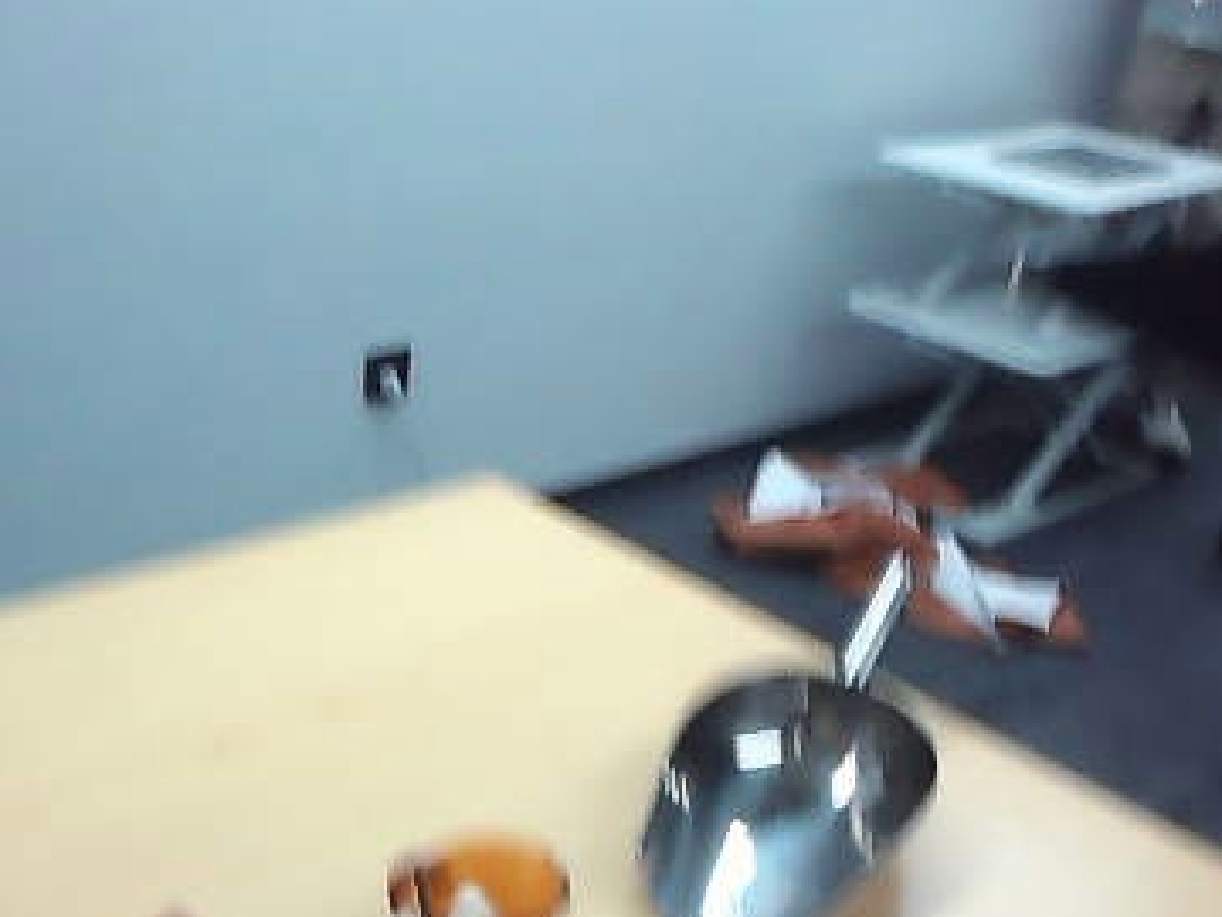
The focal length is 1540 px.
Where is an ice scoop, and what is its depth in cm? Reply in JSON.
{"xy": [785, 810], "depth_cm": 70.7}
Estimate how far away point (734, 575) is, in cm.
274.5
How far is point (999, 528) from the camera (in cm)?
295.5
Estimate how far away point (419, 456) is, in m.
2.533
